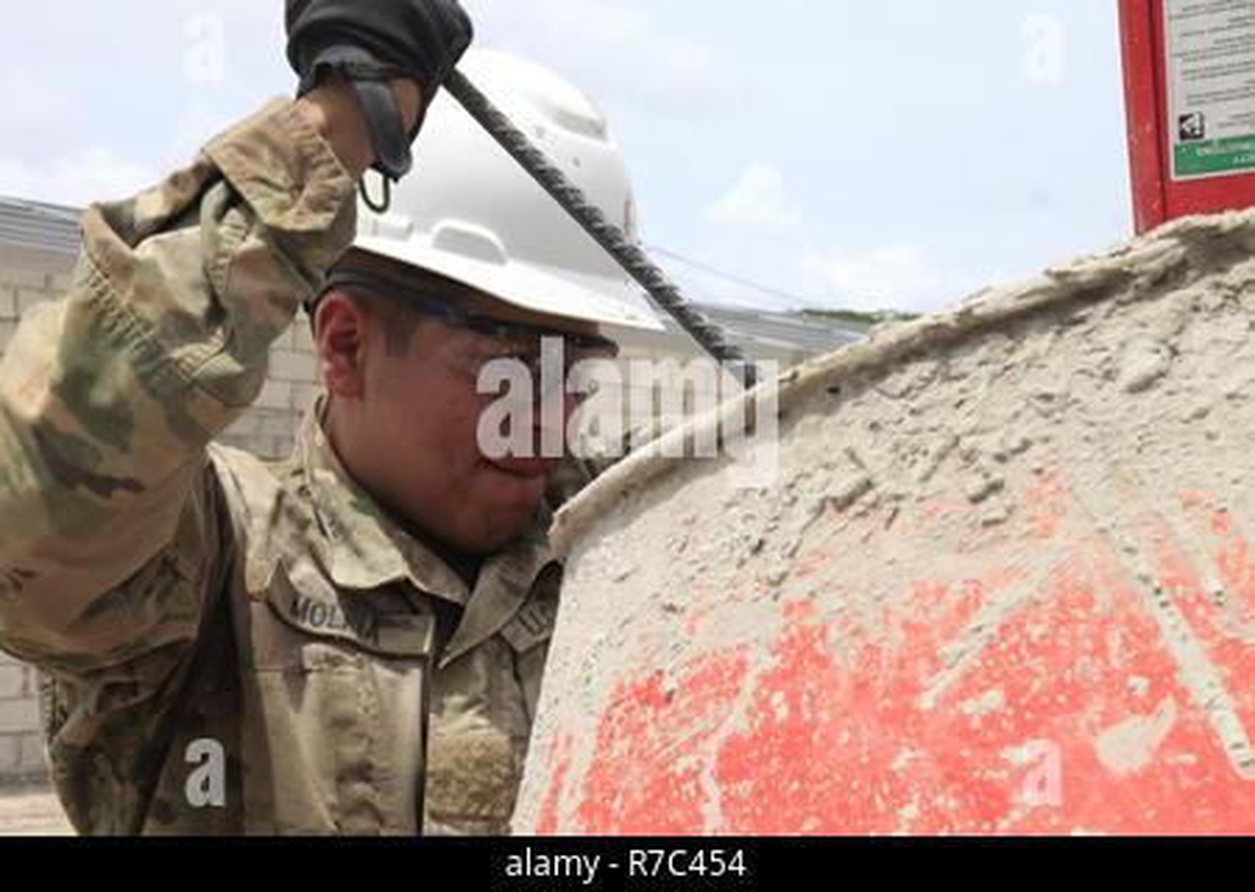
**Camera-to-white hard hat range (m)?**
1.70

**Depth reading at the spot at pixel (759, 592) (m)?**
1.03

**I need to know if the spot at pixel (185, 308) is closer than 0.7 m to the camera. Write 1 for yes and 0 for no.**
0

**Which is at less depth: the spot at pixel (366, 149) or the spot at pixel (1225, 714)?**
spot at pixel (1225, 714)

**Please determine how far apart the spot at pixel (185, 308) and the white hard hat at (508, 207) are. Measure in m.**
0.46

